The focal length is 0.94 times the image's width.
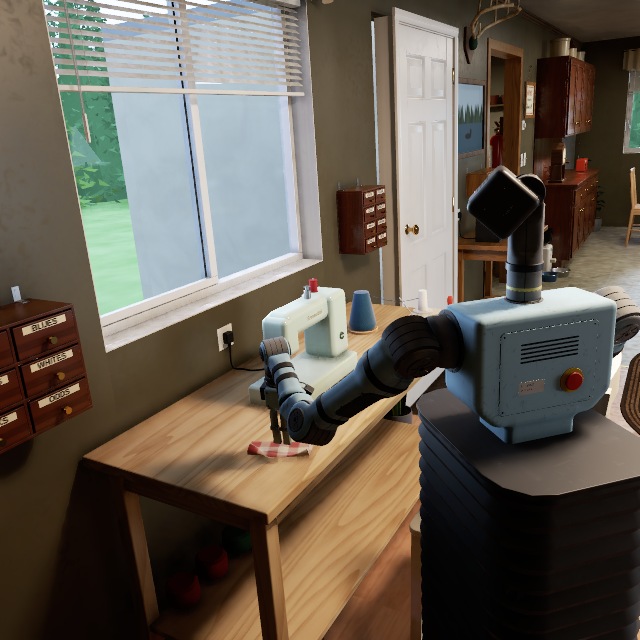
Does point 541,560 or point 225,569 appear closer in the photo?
point 541,560

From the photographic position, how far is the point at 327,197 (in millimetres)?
2615

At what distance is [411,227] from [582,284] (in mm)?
3169

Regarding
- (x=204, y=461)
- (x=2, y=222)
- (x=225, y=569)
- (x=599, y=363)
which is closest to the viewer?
(x=599, y=363)

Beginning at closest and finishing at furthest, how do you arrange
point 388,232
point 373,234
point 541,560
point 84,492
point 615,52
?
point 541,560 < point 84,492 < point 373,234 < point 388,232 < point 615,52

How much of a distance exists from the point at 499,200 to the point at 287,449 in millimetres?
862

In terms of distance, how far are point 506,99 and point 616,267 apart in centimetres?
214.7

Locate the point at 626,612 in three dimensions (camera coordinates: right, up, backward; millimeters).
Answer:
(545, -520, -1076)

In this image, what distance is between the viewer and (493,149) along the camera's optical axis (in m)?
5.68

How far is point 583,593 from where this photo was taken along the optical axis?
40.44 inches

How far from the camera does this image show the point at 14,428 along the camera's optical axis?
1.26 metres

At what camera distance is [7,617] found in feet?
4.83

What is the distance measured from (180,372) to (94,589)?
0.66 metres

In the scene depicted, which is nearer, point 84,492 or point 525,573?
point 525,573

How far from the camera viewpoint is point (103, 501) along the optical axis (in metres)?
1.70

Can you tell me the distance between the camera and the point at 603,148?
8.20 m

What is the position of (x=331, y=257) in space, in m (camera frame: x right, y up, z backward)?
(0.051, 0.278, -2.697)

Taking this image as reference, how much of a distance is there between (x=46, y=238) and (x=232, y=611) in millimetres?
1182

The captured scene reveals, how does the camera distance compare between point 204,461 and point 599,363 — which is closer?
point 599,363

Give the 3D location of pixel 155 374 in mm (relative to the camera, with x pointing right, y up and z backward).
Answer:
(-496, -164, -1825)

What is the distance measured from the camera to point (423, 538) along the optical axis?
1.37 meters

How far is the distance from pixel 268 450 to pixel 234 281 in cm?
88.0

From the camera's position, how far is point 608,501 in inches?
38.94
